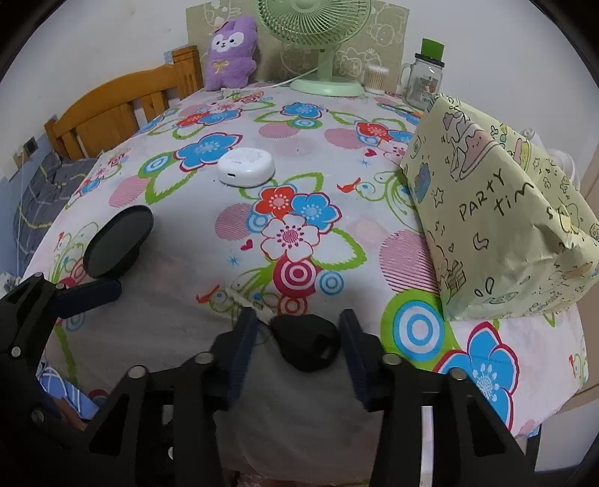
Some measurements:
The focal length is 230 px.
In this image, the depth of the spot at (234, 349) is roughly 8.1 centimetres.
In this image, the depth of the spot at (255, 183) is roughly 18.9 centimetres.
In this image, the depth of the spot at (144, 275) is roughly 13.9 centimetres.
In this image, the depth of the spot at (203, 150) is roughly 23.9 centimetres.
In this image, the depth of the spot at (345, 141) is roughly 25.0 centimetres.
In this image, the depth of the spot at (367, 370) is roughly 7.3 centimetres.
